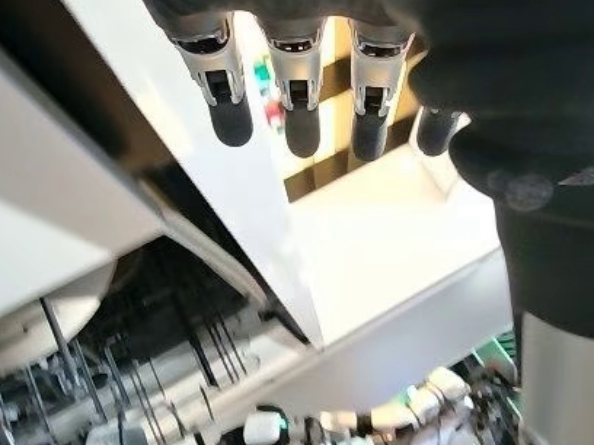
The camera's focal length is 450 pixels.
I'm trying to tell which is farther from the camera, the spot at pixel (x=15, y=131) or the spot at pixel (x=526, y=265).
The spot at pixel (x=15, y=131).
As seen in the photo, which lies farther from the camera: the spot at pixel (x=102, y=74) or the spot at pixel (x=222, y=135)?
The spot at pixel (x=102, y=74).
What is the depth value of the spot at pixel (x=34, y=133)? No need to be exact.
Approximately 7 in.
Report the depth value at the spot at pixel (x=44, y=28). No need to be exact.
Approximately 6 in.
